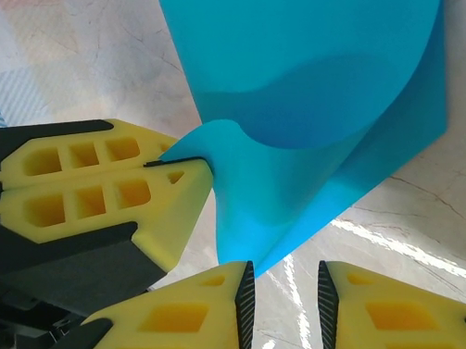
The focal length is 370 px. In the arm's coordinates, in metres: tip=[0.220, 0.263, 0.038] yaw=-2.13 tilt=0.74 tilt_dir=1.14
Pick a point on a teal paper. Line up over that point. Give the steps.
Teal paper: pixel (306, 20)
Spot straight below the gripper: (351, 217)
Offset right in the picture ≈ -0.016 m
Offset up in the picture ≈ 0.057 m
Picture right, in the arm's axes = (cos(yaw), sin(yaw)) = (cos(-2.13), sin(-2.13)) = (-0.531, -0.848)
Picture up, in the arm's axes = (-sin(yaw), cos(yaw)) = (0.848, -0.531)
Move = offset right × picture right + offset up × picture up = -0.016 × (-0.531, -0.848) + 0.057 × (0.848, -0.531) = (0.057, -0.017) m
Target = tip + move = (0.220, 0.263) + (0.057, -0.017) = (0.277, 0.246) m
Length of the move = √(0.057² + (-0.017)²) = 0.059 m
Lined up already (within 0.02 m)? 0.059 ≥ 0.02, so no
